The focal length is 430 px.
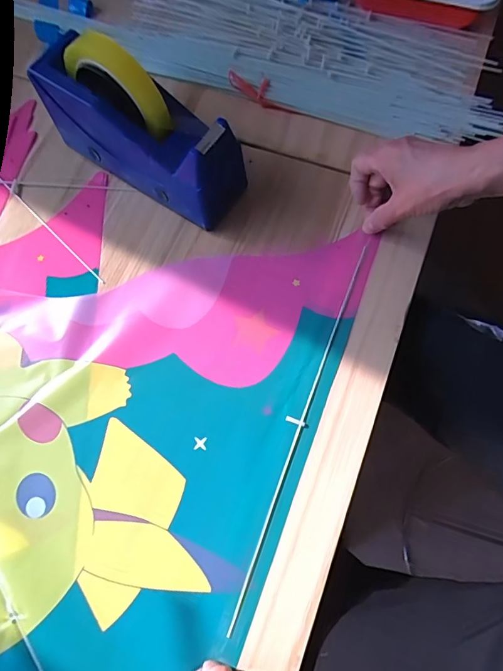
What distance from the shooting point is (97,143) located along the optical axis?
1.411 feet

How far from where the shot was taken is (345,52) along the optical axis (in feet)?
1.635

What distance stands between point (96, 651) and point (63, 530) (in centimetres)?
9.4

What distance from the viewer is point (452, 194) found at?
0.336 m

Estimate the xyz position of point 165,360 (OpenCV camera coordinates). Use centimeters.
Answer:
(-8.1, 2.3, 40.3)

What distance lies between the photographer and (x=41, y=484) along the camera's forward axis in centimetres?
37.4

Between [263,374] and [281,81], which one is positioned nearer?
[263,374]

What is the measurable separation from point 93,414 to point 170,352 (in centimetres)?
8.9

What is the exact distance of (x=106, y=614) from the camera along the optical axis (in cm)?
34.2

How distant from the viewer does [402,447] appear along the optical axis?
2.693ft

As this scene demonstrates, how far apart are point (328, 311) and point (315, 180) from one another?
15.5 cm

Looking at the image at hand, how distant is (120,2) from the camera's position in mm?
549

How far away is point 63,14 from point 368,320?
1.778ft

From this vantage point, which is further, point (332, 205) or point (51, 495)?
point (332, 205)

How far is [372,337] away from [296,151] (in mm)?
220

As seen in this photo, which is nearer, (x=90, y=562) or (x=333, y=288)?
(x=90, y=562)

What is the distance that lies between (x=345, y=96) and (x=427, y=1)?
144 millimetres

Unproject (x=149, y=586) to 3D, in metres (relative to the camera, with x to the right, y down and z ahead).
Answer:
(-0.082, 0.202, 0.346)

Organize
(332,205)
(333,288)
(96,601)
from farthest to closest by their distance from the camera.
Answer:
(332,205) → (333,288) → (96,601)

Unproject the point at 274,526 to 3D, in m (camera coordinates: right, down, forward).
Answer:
(0.019, 0.161, 0.363)

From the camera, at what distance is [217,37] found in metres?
0.522

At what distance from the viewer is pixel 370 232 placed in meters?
0.426

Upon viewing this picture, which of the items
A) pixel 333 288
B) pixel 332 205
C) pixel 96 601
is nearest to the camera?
pixel 96 601
